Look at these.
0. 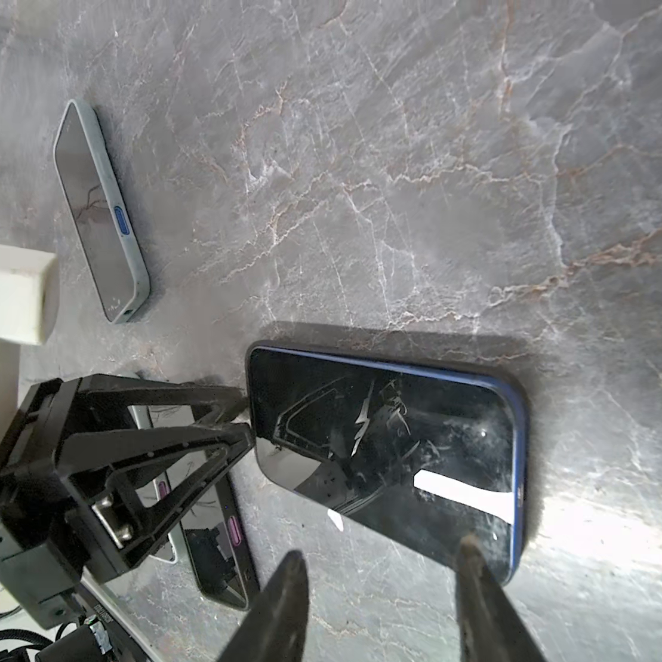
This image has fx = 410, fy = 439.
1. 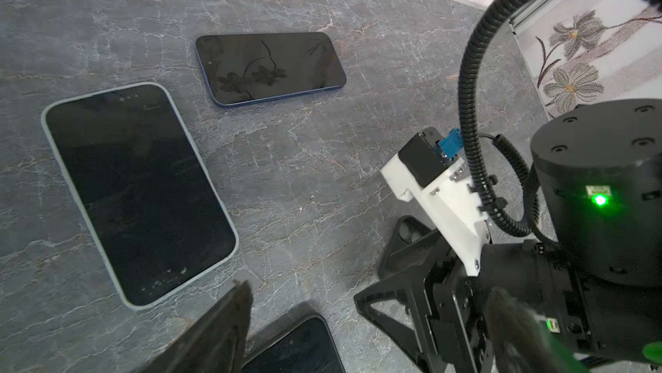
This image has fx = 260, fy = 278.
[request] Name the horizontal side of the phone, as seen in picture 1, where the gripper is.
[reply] right
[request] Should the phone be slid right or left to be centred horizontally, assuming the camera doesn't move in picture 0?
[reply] right
